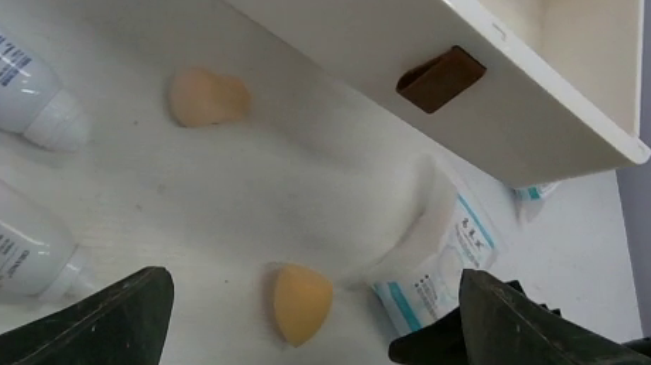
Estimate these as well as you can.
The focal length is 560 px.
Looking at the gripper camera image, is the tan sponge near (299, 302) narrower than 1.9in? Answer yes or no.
Yes
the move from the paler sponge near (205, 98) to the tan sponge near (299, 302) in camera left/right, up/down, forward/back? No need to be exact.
2in to the right, 5in down, 1in forward
